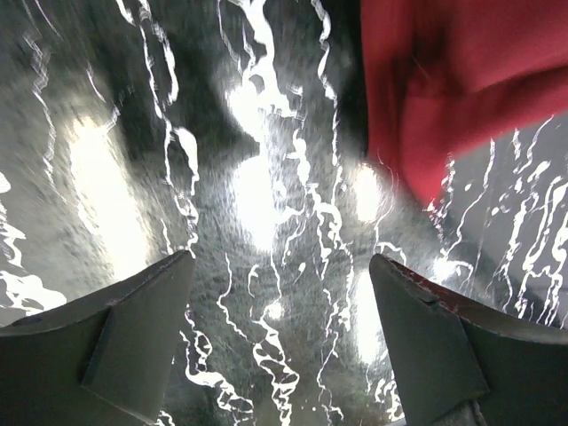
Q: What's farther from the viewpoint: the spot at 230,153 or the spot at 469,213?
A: the spot at 469,213
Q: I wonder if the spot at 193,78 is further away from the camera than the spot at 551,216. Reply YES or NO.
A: NO
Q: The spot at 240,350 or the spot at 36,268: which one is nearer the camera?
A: the spot at 36,268
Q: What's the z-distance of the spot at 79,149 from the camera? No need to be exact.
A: approximately 0.18 m
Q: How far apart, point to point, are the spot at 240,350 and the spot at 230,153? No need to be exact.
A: approximately 0.16 m
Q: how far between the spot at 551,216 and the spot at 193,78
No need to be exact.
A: approximately 0.36 m
